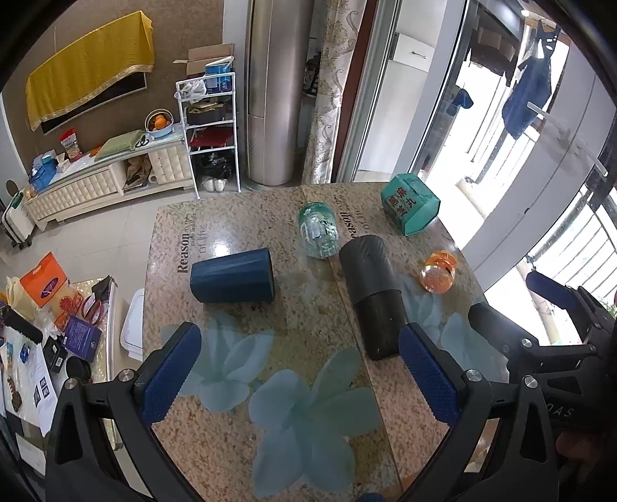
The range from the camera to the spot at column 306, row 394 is 271mm.
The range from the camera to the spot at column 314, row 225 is 364mm.
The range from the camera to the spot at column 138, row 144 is 1123mm.
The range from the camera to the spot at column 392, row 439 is 236mm.
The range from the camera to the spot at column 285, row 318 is 331mm.
